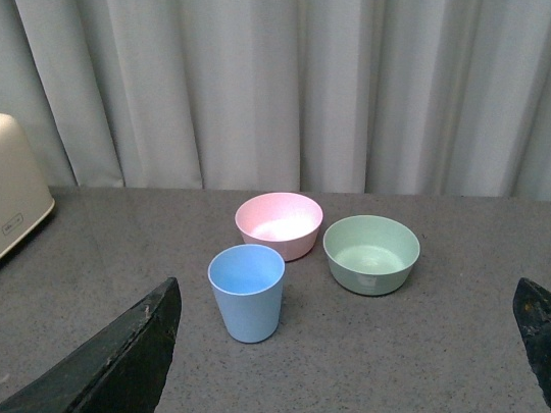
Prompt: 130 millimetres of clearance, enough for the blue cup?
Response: yes

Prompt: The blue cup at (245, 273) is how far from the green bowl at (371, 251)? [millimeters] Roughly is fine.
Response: About 187 millimetres.

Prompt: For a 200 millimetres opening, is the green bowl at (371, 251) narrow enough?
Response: yes

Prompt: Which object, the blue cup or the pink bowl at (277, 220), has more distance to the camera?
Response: The farther one is the pink bowl.

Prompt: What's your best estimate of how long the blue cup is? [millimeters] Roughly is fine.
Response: I'd guess 102 millimetres.

